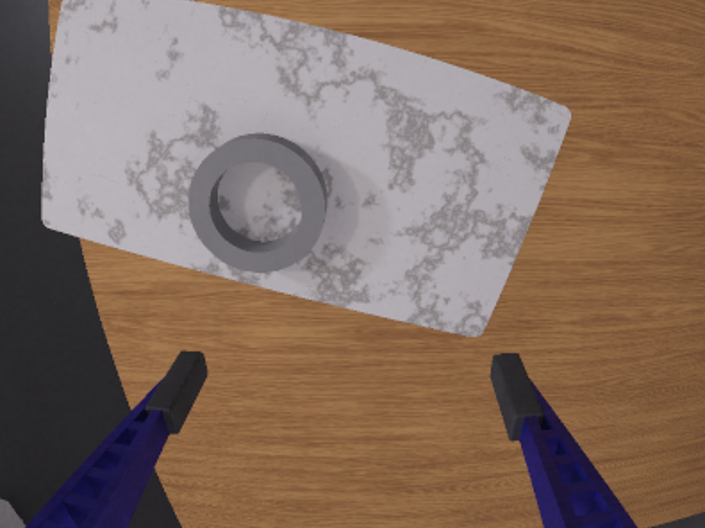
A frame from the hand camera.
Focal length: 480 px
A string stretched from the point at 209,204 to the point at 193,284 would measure ninety-five millimetres.
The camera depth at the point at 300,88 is three hundred fifty-seven millimetres.
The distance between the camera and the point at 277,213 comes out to four hundred two millimetres.
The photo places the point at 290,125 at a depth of three hundred seventy millimetres.
